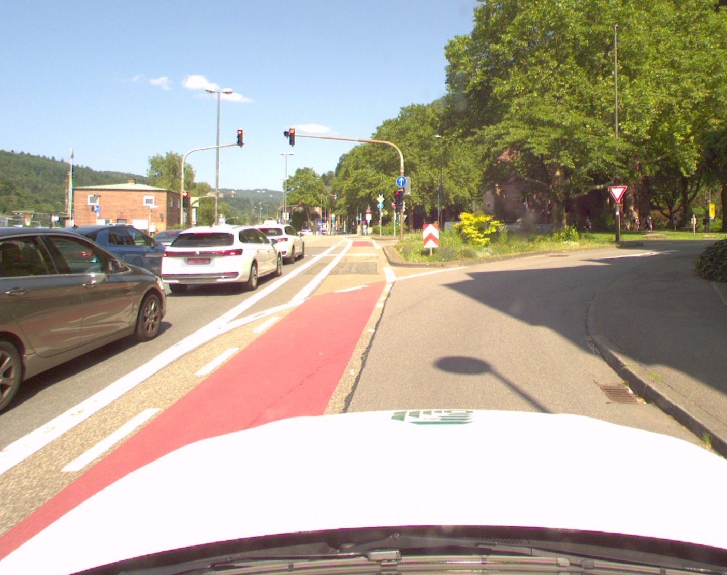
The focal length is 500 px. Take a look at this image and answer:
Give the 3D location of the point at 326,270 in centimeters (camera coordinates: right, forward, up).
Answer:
(-105, 1593, 56)

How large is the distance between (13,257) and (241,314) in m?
3.87

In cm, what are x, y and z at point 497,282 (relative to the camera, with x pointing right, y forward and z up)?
(325, 1177, 12)

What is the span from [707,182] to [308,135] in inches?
740

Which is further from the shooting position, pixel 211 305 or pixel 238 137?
pixel 238 137

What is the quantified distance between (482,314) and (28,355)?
5793 mm

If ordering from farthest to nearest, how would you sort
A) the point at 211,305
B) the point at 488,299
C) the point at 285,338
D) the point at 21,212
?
the point at 21,212
the point at 211,305
the point at 488,299
the point at 285,338

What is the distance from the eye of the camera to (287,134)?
25.6 m

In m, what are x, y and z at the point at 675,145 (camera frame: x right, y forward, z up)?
(25.62, 37.25, 11.33)

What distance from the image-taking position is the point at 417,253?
60.1ft

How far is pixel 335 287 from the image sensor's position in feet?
39.2

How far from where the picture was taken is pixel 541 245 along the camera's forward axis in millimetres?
20827

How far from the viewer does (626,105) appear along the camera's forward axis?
2711 centimetres

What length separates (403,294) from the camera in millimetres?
10437

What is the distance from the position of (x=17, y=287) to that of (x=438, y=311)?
18.5 ft

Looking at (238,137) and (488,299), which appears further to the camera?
(238,137)

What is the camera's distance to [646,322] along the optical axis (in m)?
6.47

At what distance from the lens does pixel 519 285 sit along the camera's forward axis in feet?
36.3

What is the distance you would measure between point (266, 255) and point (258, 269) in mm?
872

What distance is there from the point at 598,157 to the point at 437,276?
14431 millimetres

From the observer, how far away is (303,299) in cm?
1039

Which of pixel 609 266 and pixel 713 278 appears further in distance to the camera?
pixel 609 266

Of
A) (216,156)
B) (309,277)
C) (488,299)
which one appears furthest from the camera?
(216,156)
